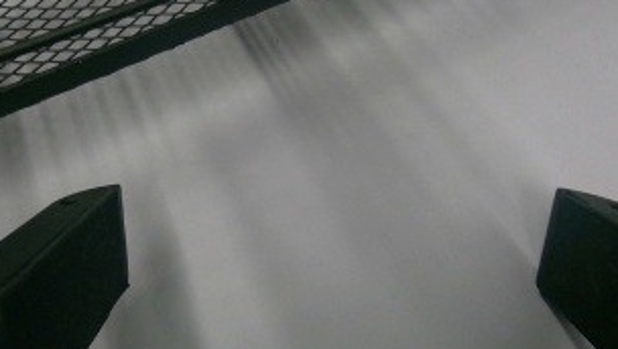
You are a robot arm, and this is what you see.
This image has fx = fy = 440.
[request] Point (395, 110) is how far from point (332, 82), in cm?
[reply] 2.0 cm
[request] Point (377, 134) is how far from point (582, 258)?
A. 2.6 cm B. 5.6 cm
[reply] B
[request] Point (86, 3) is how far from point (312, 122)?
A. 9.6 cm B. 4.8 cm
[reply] A
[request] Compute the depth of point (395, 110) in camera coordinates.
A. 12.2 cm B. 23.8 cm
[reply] A
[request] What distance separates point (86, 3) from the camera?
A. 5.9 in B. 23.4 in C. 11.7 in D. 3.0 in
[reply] A
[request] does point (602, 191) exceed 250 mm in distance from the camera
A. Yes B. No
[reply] B
